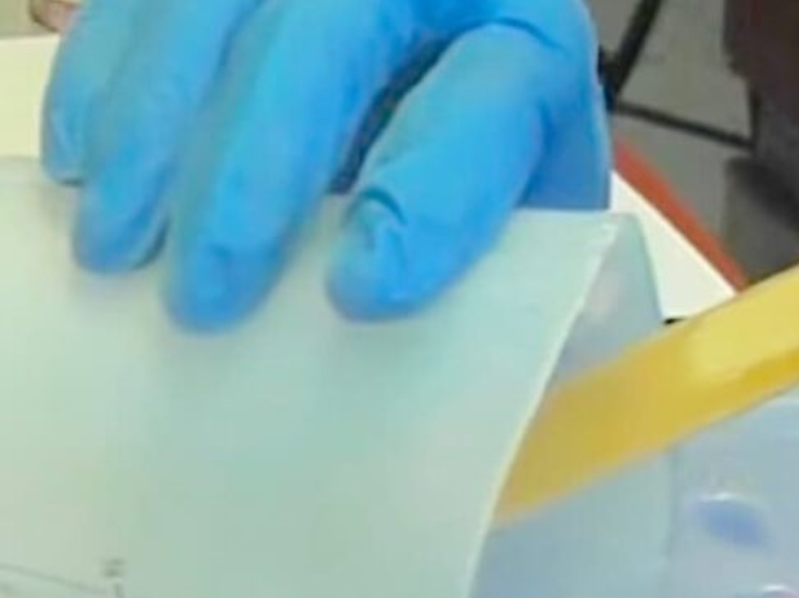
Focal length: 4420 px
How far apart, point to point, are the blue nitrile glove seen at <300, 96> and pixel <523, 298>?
6cm.

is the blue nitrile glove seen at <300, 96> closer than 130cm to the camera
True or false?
True.

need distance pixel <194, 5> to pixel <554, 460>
12cm.

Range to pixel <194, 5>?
89cm.

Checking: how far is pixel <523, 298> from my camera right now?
85cm.

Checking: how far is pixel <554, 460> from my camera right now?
86cm.

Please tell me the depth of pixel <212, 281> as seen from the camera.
85cm.

